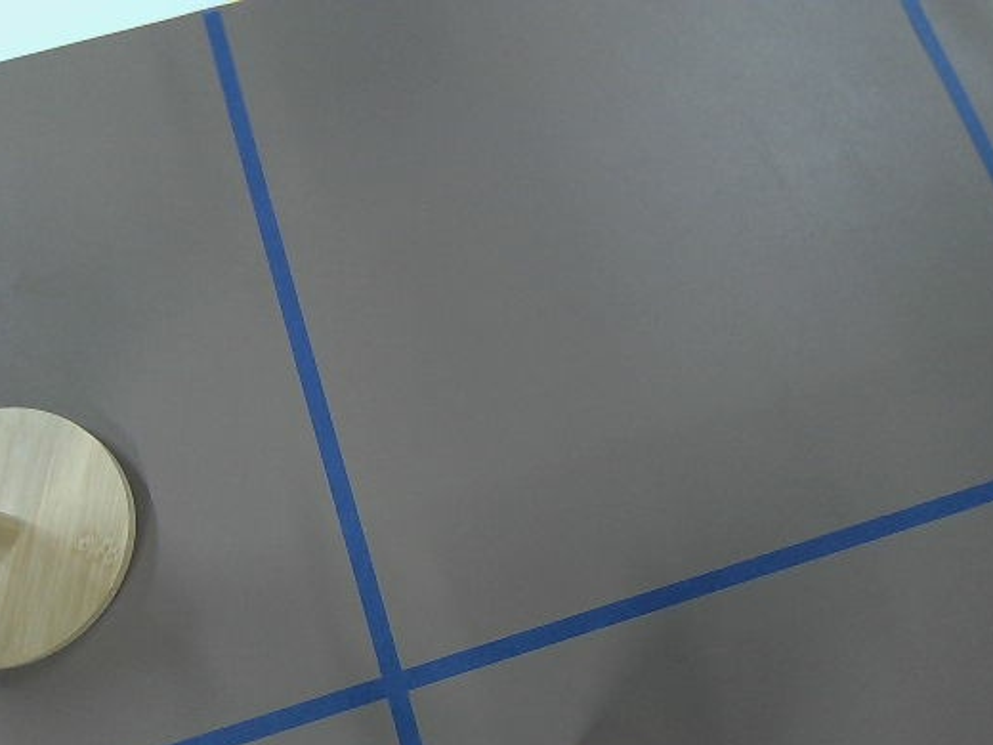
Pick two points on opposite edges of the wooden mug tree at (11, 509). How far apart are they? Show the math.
Real size ≈ 12.5 cm
Opposite edges: (11, 409), (11, 665)
Size in pixels = 665 − 409 = 256 px
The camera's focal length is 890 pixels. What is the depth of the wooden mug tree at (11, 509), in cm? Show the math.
Distance from the camera = focal length × real size ÷ size in pixels = 890 × 12.5 ÷ 256 = 43.5 cm
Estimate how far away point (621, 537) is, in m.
0.446
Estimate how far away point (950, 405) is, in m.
0.466
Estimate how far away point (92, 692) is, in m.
0.423
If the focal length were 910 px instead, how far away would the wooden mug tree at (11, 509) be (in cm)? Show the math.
Distance from the camera = focal length × real size ÷ size in pixels = 910 × 12.5 ÷ 256 = 44.4 cm
